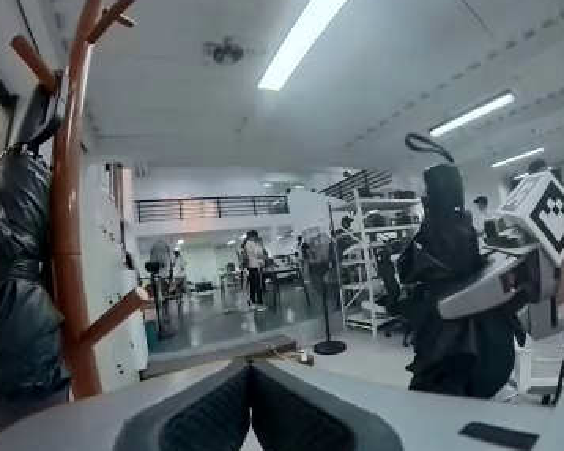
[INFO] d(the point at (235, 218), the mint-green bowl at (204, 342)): Not in the image.
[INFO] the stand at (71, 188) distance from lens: 0.2 meters.
